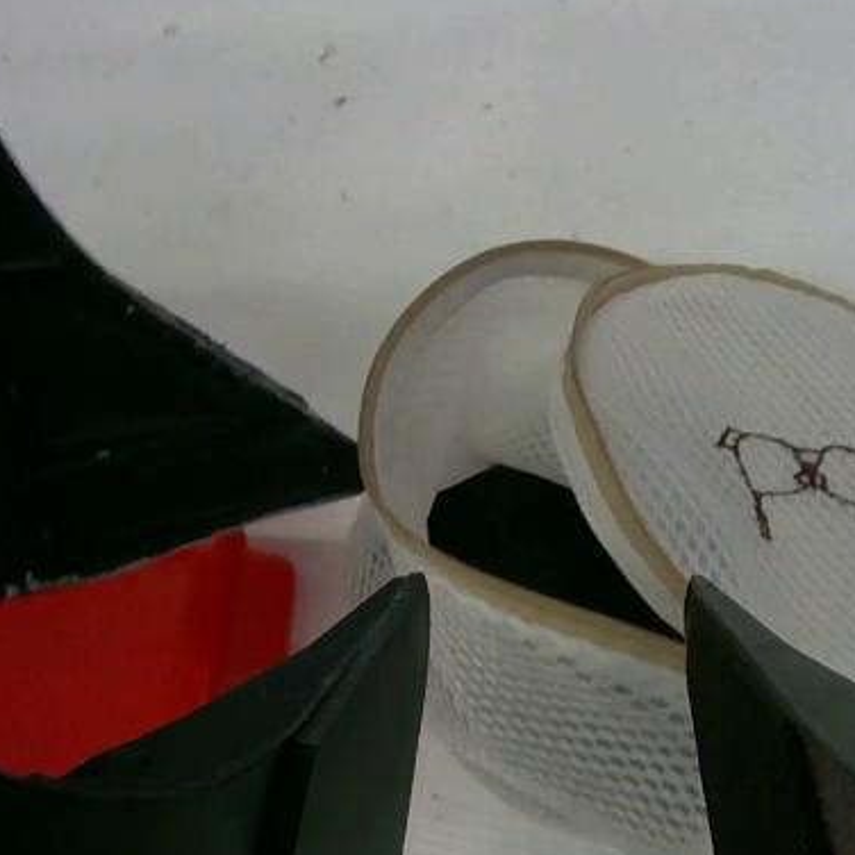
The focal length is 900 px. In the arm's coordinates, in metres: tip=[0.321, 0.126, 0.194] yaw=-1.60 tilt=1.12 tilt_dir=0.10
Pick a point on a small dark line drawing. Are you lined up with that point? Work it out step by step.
Small dark line drawing: pixel (803, 460)
Spot straight below the gripper: (682, 620)
Offset right in the picture ≈ 0.044 m
Offset up in the picture ≈ 0.040 m
Picture right, in the arm's axes = (cos(yaw), sin(yaw)) = (cos(-1.60), sin(-1.60)) = (-0.029, -1.000)
Picture up, in the arm's axes = (-sin(yaw), cos(yaw)) = (1.000, -0.029)
Move = offset right × picture right + offset up × picture up = 0.044 × (-0.029, -1.000) + 0.040 × (1.000, -0.029) = (0.039, -0.045) m
New position = tip + move = (0.321, 0.126) + (0.039, -0.045) = (0.360, 0.081) m
Length of the move = √(0.039² + (-0.045)²) = 0.060 m
Lined up (within 0.02 m)? 0.060 ≥ 0.02, so no
